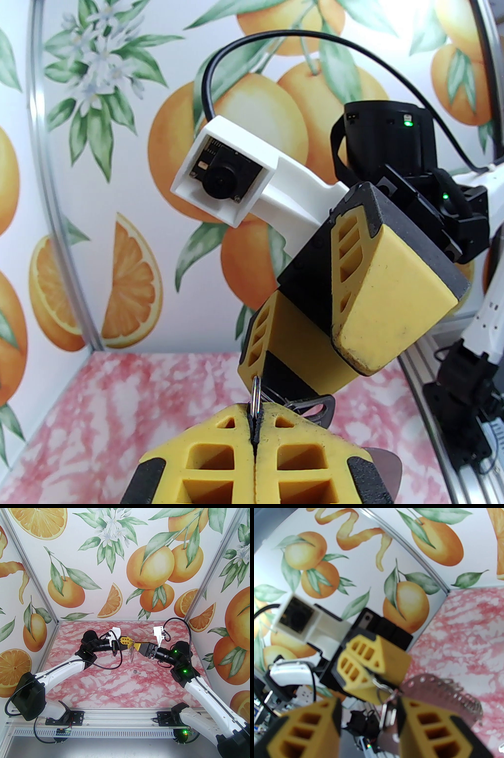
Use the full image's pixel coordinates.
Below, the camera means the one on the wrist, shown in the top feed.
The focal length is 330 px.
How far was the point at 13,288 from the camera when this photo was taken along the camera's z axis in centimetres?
52.3

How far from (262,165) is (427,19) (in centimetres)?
64.6

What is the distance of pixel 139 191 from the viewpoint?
0.64 m

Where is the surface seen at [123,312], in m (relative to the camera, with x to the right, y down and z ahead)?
(-0.306, 0.143, 0.745)

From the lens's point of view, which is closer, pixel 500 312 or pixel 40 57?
pixel 500 312

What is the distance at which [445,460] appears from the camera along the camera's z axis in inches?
13.33

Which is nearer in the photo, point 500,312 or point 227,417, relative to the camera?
point 227,417

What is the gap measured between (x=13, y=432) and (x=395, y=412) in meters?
0.70

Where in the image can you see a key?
(256, 394)

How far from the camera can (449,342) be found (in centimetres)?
59.6

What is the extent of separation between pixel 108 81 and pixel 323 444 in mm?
711

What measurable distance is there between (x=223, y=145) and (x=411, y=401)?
20.78 inches

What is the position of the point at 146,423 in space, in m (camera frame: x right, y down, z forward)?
(-0.187, 0.303, 0.508)

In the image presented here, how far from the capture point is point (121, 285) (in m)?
0.72

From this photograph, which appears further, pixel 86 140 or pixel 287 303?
pixel 86 140

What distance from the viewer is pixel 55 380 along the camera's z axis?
59.8cm

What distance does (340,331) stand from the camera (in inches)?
3.60

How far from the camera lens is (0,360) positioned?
1.471 feet
